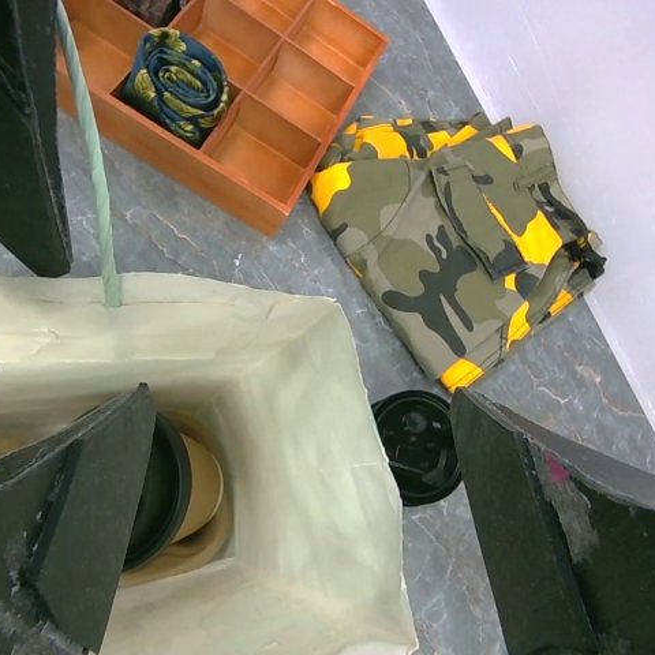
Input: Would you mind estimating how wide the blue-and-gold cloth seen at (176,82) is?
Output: That'd be about 3.2 in.
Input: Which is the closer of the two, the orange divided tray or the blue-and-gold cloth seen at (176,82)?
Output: That would be the blue-and-gold cloth.
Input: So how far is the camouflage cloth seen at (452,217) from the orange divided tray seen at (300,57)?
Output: Roughly 8.5 in.
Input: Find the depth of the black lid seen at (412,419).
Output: 17.5 in.
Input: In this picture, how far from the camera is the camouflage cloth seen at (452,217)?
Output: 20.9 in from the camera.
